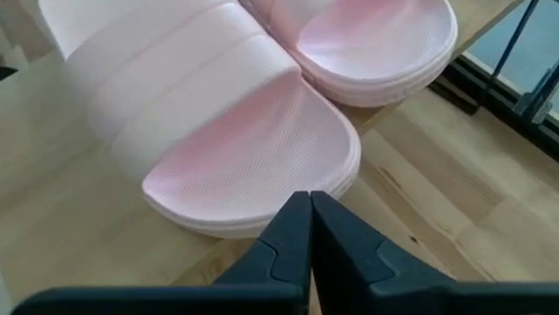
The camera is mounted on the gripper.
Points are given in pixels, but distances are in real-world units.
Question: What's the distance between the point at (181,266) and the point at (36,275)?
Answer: 7.4 cm

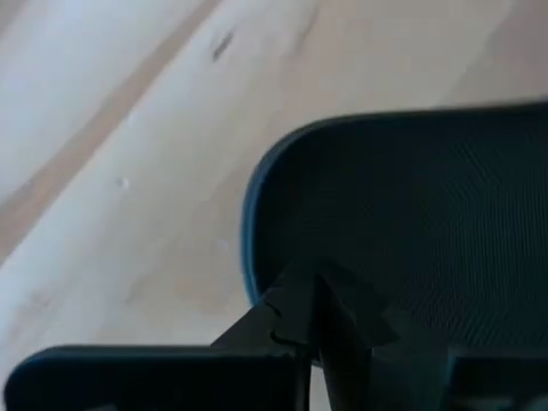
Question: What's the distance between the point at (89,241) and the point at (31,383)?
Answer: 11.0 cm

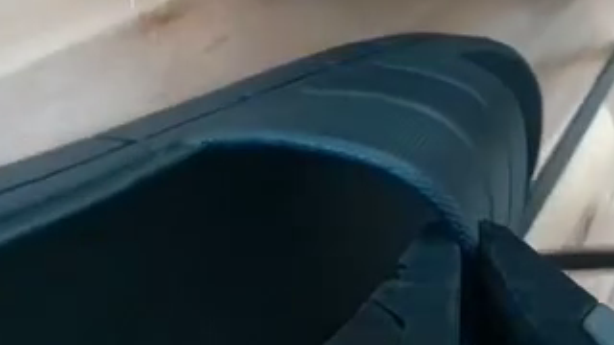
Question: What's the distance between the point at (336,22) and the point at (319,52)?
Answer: 1.5 cm

